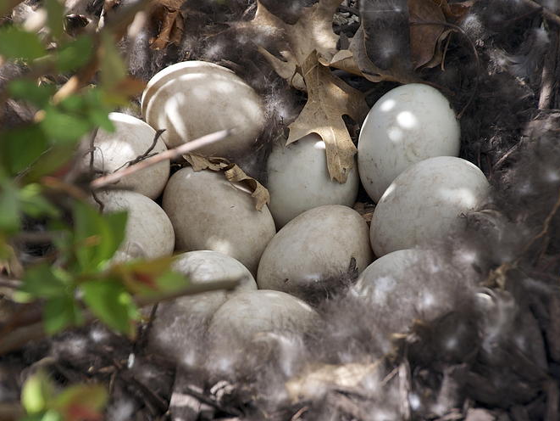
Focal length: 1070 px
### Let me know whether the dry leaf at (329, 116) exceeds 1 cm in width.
yes

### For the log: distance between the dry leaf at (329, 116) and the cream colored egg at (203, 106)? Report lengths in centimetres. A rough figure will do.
6

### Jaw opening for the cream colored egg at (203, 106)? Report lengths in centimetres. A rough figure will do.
4

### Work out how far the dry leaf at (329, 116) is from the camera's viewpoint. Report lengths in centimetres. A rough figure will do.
49

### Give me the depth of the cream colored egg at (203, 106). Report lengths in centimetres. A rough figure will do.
48

